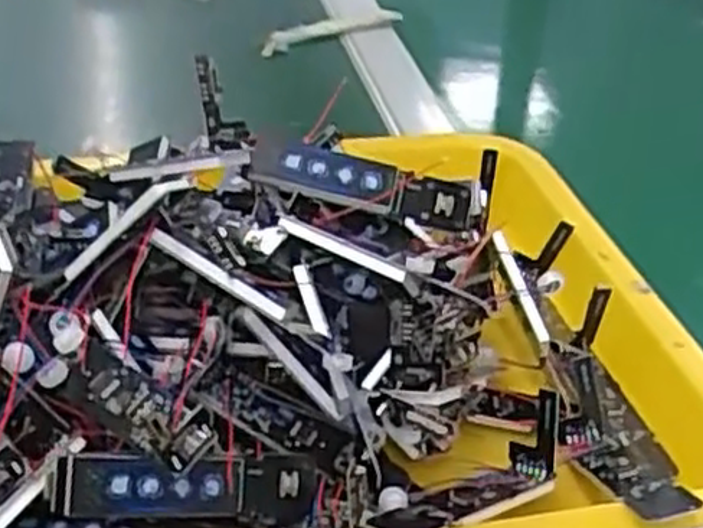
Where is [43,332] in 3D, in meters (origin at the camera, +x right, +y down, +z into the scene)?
(-0.096, 0.022, 0.309)

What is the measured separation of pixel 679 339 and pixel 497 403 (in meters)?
0.073

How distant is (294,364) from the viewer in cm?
32.7

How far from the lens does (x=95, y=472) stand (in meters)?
0.273

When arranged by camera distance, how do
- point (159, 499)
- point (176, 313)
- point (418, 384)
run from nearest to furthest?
point (159, 499), point (418, 384), point (176, 313)

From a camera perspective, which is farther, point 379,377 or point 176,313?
point 176,313

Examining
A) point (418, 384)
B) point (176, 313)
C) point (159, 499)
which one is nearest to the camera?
point (159, 499)

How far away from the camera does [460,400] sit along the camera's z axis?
1.088ft

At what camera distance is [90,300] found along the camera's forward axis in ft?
1.056

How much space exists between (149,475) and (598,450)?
159 mm

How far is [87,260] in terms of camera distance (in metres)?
0.317

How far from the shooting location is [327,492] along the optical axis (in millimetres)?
309

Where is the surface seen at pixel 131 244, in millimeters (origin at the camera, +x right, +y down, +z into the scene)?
(-68, -6, 309)

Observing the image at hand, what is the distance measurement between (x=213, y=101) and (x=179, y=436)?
106mm

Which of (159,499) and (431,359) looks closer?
(159,499)

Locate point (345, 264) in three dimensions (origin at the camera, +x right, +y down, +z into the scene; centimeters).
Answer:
(-0.2, 0.1, 33.5)

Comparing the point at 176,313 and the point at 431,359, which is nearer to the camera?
the point at 431,359

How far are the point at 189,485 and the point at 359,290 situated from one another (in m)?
0.095

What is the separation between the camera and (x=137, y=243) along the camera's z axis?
0.313 m

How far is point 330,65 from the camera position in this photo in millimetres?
697

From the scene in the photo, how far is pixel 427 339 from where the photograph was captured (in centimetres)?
32.4

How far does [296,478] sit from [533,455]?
0.275 ft
